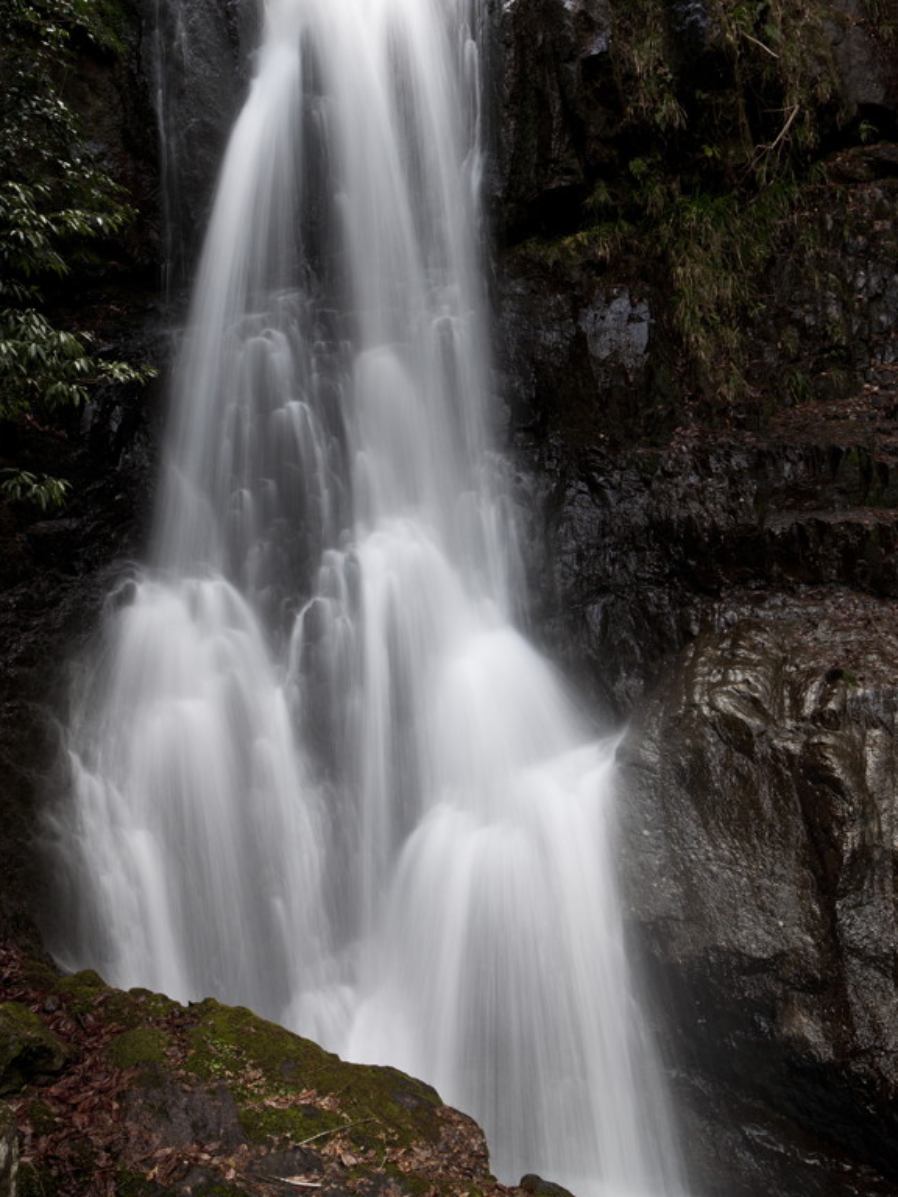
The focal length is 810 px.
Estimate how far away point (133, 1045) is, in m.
4.203
